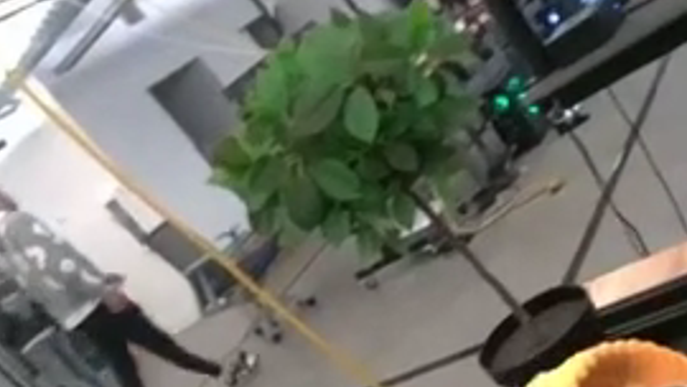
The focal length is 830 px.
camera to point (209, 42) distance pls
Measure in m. Depth: 5.033 m.
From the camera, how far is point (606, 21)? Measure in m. Point (606, 21) sits about 1.499 m away.
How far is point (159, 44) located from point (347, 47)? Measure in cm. ~456.5 cm
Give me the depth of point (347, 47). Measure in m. Around 0.625 m.
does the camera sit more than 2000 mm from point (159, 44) yes
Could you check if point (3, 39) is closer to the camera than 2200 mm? no
